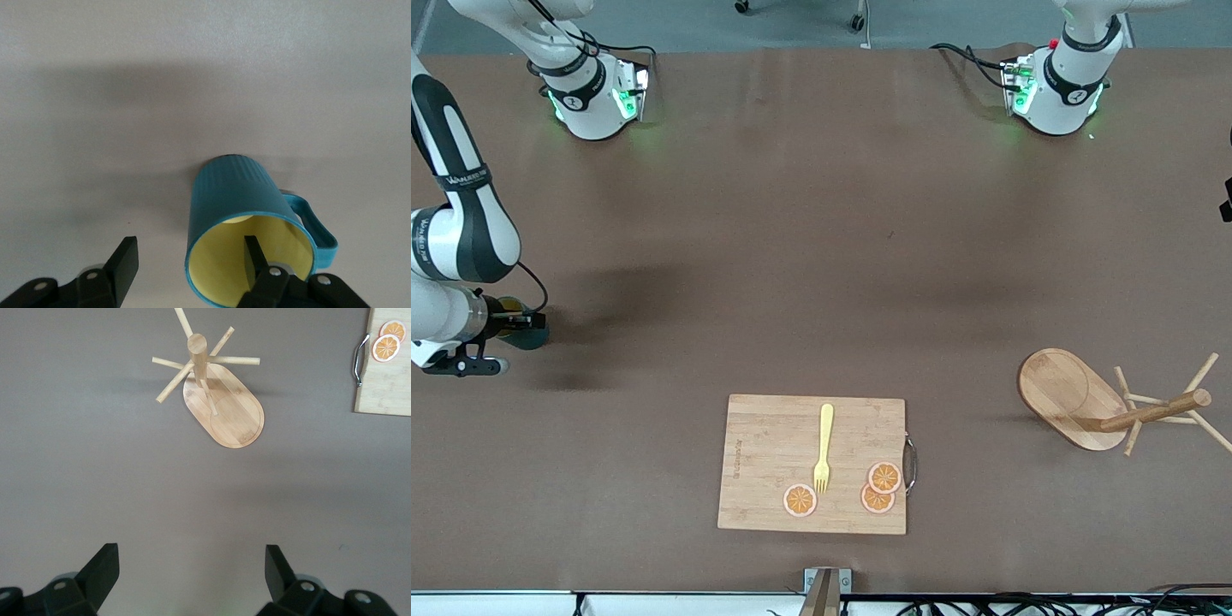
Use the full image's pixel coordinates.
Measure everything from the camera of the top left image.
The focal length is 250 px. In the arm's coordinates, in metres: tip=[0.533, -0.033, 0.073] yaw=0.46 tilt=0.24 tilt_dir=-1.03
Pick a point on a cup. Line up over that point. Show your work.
Cup: pixel (238, 192)
Where the gripper would land: (190, 245)
Gap right in the image ≈ 0.031 m
Gap up in the image ≈ 0.036 m
Image right, in the arm's axes = (cos(yaw), sin(yaw)) = (cos(0.46), sin(0.46)) = (0.896, 0.444)
Image up, in the arm's axes = (-sin(yaw), cos(yaw)) = (-0.444, 0.896)
Move = gap right * image right + gap up * image up = 0.031 * (0.896, 0.444) + 0.036 * (-0.444, 0.896) = (0.012, 0.046) m
Target = tip + move = (0.533, -0.033) + (0.012, 0.046) = (0.545, 0.013) m
Distance to move = sqrt(0.012^2 + 0.046^2) = 0.048 m
Lined up to begin with (within 0.02 m)? 0.048 >= 0.02, so no
